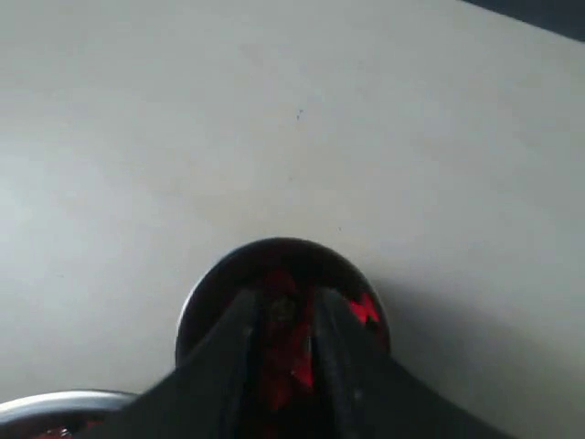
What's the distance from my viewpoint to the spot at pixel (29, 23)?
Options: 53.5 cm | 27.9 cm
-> 27.9 cm
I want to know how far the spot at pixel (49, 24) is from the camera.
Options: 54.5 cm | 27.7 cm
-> 27.7 cm
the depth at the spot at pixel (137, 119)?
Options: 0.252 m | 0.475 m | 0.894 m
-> 0.252 m
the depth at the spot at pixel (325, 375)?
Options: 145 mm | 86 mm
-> 86 mm
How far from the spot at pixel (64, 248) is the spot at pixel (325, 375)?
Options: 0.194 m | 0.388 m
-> 0.194 m
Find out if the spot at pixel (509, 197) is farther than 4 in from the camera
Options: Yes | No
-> Yes
